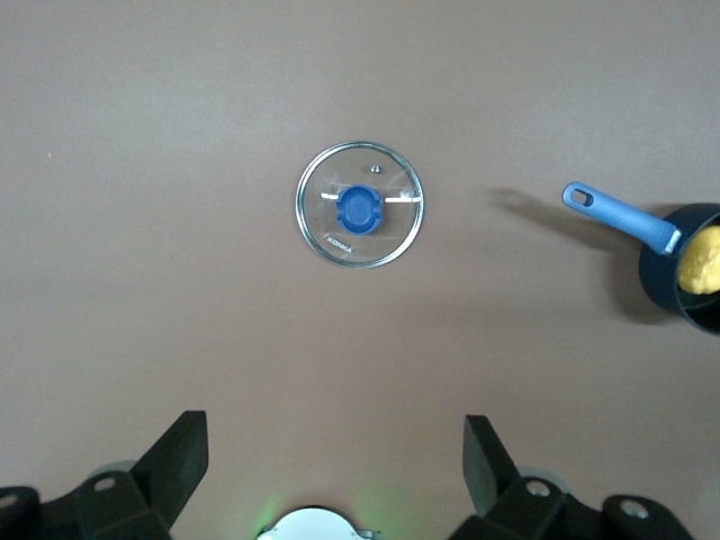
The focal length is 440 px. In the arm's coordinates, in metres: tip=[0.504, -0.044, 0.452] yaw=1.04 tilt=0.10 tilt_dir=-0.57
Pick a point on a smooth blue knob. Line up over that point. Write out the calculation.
Smooth blue knob: at (358, 201)
Going straight down, the gripper lands at: (357, 258)
Offset right in the image ≈ 0.004 m
Offset up in the image ≈ 0.080 m
Image right, in the arm's axes = (cos(yaw), sin(yaw)) = (cos(1.04), sin(1.04)) = (0.506, 0.862)
Image up, in the arm's axes = (-sin(yaw), cos(yaw)) = (-0.862, 0.506)
Move = offset right × image right + offset up × image up = 0.004 × (0.506, 0.862) + 0.080 × (-0.862, 0.506) = (-0.067, 0.044) m
New position = tip + move = (0.504, -0.044) + (-0.067, 0.044) = (0.437, 0.000) m
Length of the move = √((-0.067)² + 0.044²) = 0.080 m
Lined up to begin with (within 0.02 m)? 0.080 ≥ 0.02, so no
